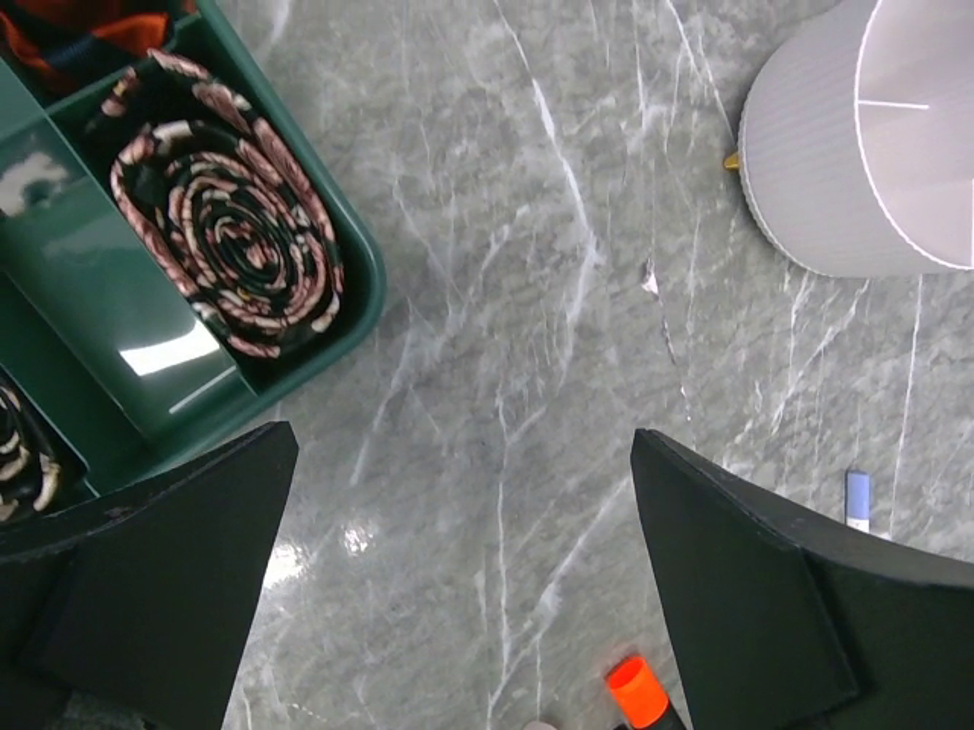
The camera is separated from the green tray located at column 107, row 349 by 10.2 in.
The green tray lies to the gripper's left.
